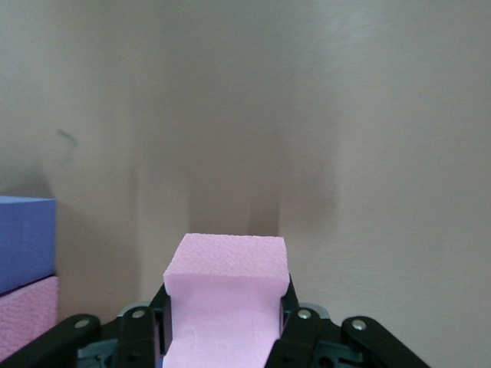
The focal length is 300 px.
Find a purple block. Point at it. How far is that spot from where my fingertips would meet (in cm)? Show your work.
Where the fingertips would meet: at (229, 299), depth ≈ 16.4 cm
Purple block: at (28, 218), depth ≈ 20.9 cm
Forward = object depth − fingertip depth = 20.9 − 16.4 = 4.5 cm
Right of the fingertips ≈ -14.5 cm
Down from the fingertips ≈ -4.0 cm
Total distance = √(forward² + right² + down²) = √(4.5² + (-14.5)² + (-4.0)²) = 15.7 cm
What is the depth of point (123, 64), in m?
0.220
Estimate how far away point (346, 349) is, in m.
0.103
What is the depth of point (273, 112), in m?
0.204
